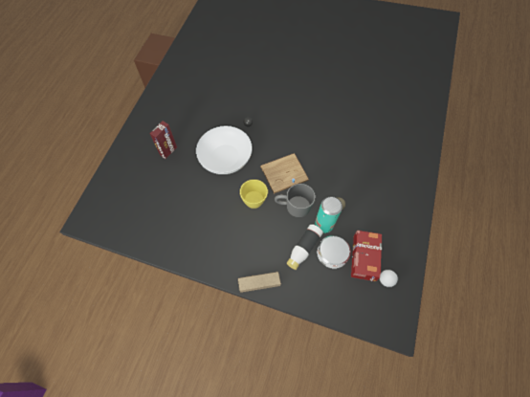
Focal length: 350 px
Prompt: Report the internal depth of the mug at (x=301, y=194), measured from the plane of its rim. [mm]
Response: 68 mm

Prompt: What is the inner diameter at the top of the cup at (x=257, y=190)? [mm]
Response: 75 mm

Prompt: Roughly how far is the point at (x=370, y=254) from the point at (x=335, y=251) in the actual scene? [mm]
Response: 90 mm

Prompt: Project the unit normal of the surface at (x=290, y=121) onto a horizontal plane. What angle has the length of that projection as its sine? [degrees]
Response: 0°

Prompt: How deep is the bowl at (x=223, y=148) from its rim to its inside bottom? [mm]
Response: 42 mm

